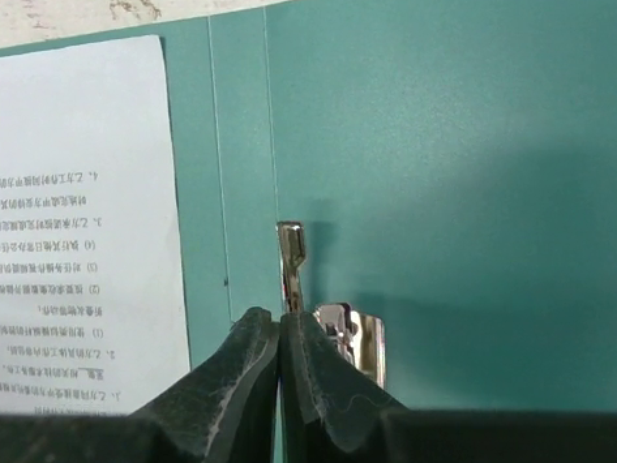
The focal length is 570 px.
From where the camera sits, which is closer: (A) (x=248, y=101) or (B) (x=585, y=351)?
(B) (x=585, y=351)

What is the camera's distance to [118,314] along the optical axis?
219mm

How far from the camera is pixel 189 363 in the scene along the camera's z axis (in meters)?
0.213

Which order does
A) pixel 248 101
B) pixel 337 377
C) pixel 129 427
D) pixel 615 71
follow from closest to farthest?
pixel 129 427
pixel 337 377
pixel 615 71
pixel 248 101

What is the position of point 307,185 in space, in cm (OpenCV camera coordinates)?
(-0.1, -1.5, 19.4)

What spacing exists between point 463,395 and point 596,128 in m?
0.093

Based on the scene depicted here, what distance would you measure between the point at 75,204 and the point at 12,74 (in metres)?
0.058

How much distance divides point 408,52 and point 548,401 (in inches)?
4.68

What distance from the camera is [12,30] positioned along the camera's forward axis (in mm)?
220

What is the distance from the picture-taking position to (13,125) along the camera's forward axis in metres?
0.224

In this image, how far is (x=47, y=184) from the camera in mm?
222

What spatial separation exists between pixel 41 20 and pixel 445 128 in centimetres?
15.8

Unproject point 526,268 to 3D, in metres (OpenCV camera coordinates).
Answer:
(0.068, 0.011, 0.178)

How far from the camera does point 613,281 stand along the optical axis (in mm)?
172

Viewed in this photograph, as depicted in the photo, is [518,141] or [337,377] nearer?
[337,377]

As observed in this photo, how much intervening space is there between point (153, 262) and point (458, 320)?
11.2 cm

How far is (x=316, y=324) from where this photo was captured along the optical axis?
12.7cm

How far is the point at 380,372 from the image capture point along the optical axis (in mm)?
191

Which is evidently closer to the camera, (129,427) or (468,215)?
(129,427)

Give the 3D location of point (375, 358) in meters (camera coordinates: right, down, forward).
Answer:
(0.022, 0.043, 0.190)

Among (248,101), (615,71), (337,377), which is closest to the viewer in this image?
(337,377)

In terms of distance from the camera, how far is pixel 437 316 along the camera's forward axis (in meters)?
0.187

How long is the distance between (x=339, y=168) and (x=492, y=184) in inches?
1.92
